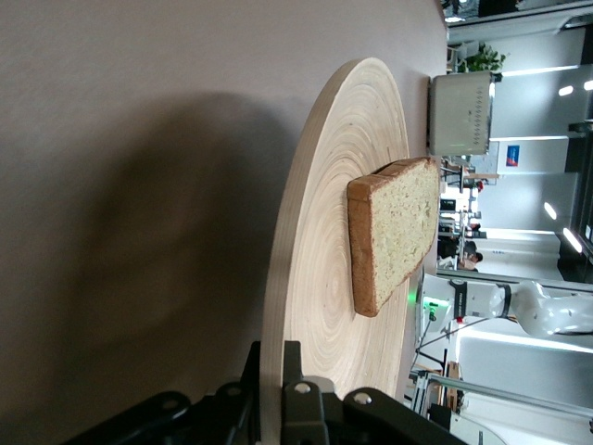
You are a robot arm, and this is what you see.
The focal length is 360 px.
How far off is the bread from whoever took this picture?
287 millimetres
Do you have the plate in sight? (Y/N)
Y
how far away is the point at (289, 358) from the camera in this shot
144 millimetres
